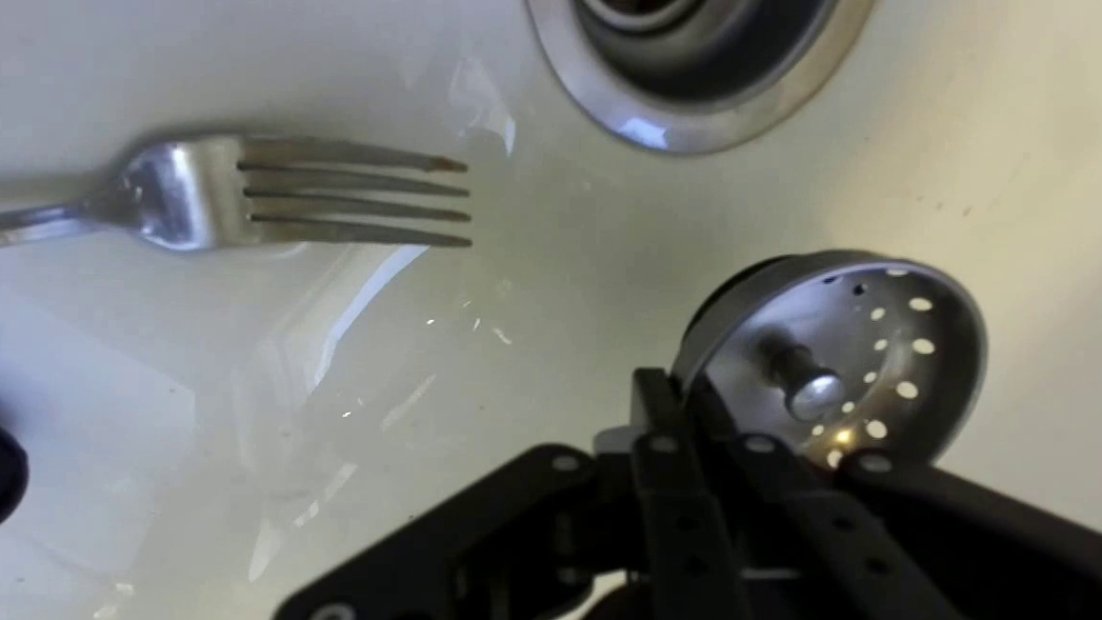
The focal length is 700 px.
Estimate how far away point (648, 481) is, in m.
0.111
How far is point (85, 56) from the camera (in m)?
0.141
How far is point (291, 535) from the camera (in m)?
0.218
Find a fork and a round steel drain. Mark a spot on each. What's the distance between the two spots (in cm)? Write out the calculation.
Fork: at (207, 191), depth ≈ 15.7 cm
Round steel drain: at (833, 344), depth ≈ 17.5 cm
Offset across the image ≈ 15.2 cm
Depth offset = 17.5 − 15.7 = 1.8 cm
Total distance = √(offset across the image² + depth offset²) = √(15.2² + 1.8²) = 15.3 cm
